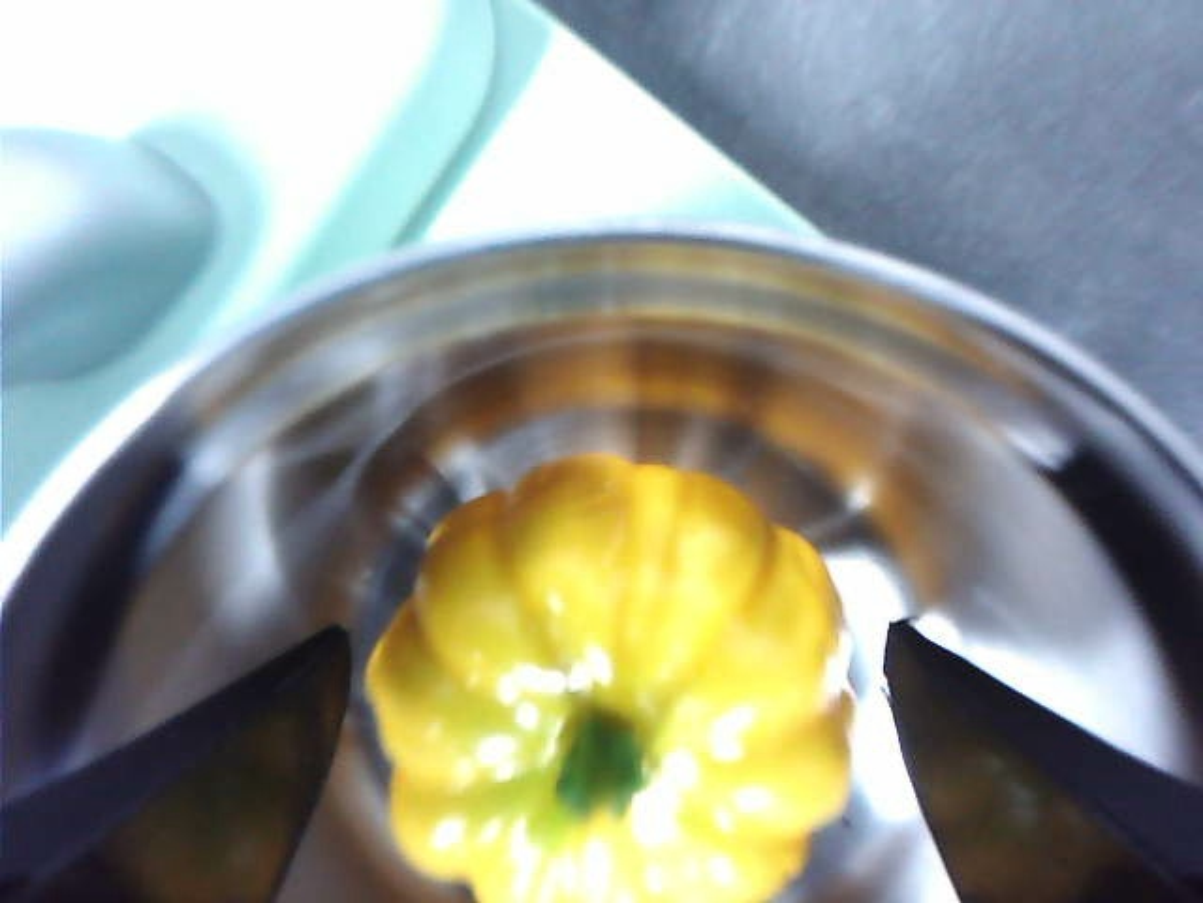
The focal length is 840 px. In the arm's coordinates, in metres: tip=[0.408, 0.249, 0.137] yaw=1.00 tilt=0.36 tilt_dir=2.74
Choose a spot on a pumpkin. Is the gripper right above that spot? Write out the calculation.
Pumpkin: pixel (613, 687)
Where the gripper would land: (623, 652)
Error right in the picture ≈ -0.001 m
Error up in the picture ≈ -0.002 m
Picture right, in the arm's axes = (cos(yaw), sin(yaw)) = (cos(1.00), sin(1.00)) = (0.540, 0.841)
Picture up, in the arm's axes = (-sin(yaw), cos(yaw)) = (-0.841, 0.540)
Move = error right × picture right + error up × picture up = -0.001 × (0.540, 0.841) + (-0.002) × (-0.841, 0.540) = (0.001, -0.002) m
Target = tip + move = (0.408, 0.249) + (0.001, -0.002) = (0.409, 0.247) m
Distance to move = √(0.001² + (-0.002)²) = 0.002 m
Lined up (within 0.02 m)? 0.002 < 0.02, so yes
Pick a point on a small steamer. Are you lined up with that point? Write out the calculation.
Small steamer: pixel (621, 300)
Where the gripper would land: (623, 652)
Error right in the picture ≈ 0.001 m
Error up in the picture ≈ 0.045 m
Picture right, in the arm's axes = (cos(yaw), sin(yaw)) = (cos(1.00), sin(1.00)) = (0.540, 0.841)
Picture up, in the arm's axes = (-sin(yaw), cos(yaw)) = (-0.841, 0.540)
Move = error right × picture right + error up × picture up = 0.001 × (0.540, 0.841) + 0.045 × (-0.841, 0.540) = (-0.037, 0.025) m
Target = tip + move = (0.408, 0.249) + (-0.037, 0.025) = (0.371, 0.274) m
Distance to move = √((-0.037)² + 0.025²) = 0.045 m
Lined up (within 0.02 m)? 0.045 ≥ 0.02, so no
